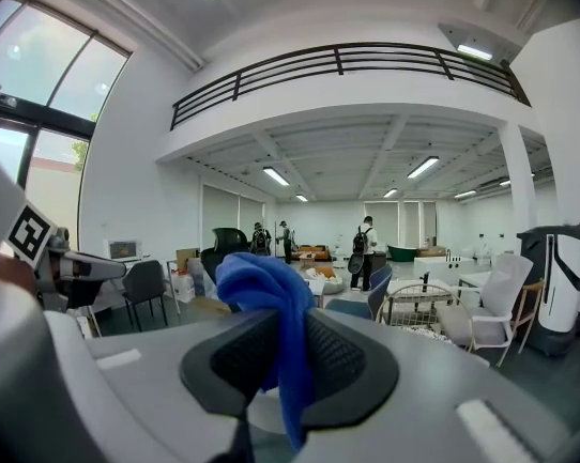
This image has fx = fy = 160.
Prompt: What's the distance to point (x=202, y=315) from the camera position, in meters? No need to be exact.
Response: It's about 1.94 meters away.

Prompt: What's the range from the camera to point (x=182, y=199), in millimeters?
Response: Estimated at 2969 millimeters.

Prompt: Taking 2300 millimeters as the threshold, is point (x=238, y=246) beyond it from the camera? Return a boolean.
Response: false

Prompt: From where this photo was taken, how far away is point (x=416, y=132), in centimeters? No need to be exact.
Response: Close to 187 centimeters.

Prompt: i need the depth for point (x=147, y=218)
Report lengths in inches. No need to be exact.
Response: I'd say 90 inches.

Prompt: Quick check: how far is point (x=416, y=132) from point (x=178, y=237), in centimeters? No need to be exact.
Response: Looks like 468 centimeters.

